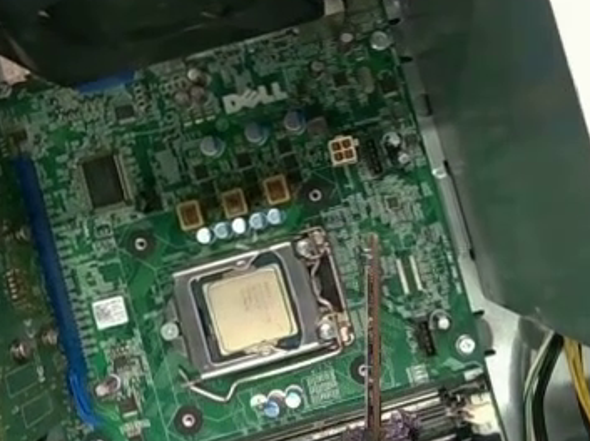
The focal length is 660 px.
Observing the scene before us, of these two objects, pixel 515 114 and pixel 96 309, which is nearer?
pixel 515 114

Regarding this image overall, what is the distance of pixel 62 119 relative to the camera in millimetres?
282

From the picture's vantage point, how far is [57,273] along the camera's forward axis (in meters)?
0.276

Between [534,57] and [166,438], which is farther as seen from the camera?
[166,438]

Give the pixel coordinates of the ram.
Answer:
[371, 323]

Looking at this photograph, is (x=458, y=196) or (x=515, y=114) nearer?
(x=515, y=114)

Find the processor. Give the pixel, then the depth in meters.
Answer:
(246,311), 0.273 meters

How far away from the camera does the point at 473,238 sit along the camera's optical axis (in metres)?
0.274

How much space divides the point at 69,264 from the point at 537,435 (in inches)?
8.15

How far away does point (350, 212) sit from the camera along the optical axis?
0.277 meters

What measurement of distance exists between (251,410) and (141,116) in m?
0.131

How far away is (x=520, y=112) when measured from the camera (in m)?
0.172

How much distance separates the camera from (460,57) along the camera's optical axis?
215mm

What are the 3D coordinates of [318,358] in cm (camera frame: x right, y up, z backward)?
(1.0, -5.6, -27.4)

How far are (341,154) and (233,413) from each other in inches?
4.57

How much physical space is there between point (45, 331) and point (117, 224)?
51 millimetres

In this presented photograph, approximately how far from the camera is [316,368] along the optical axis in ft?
0.910

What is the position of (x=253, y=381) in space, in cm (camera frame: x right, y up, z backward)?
(-1.7, -6.7, -27.8)

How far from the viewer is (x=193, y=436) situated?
27.9 centimetres
